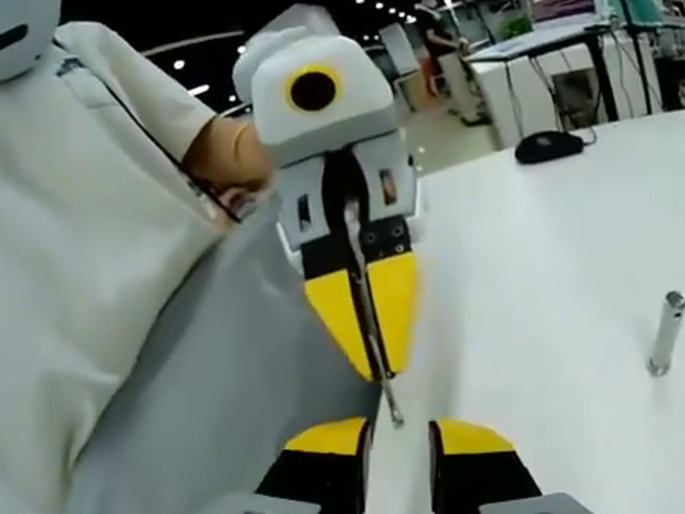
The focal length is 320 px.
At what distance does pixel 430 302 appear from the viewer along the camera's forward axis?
29.4 cm

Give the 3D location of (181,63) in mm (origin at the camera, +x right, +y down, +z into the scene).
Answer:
(-2322, -2665, 3492)

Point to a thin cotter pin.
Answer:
[384,395]

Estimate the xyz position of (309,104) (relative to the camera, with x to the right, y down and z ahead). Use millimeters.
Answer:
(-18, -76, 149)

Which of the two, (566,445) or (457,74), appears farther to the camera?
(457,74)

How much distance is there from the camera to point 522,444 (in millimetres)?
146

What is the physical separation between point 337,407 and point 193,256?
0.574ft

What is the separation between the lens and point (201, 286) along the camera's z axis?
251 millimetres

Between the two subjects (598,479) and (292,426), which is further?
(292,426)

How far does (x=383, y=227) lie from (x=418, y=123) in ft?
16.383

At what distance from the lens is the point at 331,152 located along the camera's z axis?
7.00 inches

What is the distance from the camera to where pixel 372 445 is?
7.96 inches

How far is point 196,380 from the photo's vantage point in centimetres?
21.2

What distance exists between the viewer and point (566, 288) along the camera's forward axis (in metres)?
0.214

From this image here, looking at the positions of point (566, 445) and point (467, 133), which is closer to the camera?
point (566, 445)

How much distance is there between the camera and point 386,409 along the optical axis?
223mm

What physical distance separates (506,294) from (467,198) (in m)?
0.207

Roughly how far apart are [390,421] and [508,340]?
0.107 meters
